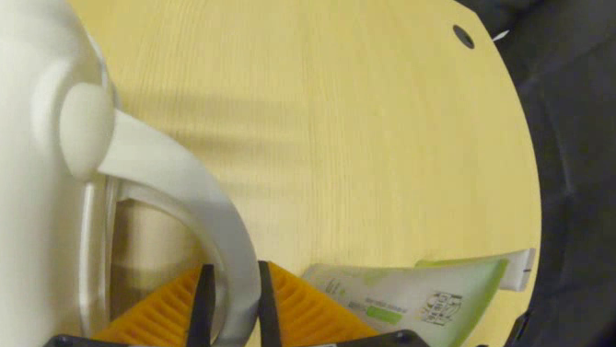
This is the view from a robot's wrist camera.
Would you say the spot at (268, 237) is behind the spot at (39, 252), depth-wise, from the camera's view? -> yes
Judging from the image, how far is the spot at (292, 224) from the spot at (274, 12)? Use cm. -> approx. 27.7 cm
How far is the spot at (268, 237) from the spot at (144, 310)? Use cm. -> approx. 15.7 cm
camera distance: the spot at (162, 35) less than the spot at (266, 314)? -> no
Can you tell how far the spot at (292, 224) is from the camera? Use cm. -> approx. 26.2 cm
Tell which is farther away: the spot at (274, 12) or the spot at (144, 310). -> the spot at (274, 12)
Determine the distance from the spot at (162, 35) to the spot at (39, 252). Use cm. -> approx. 27.0 cm
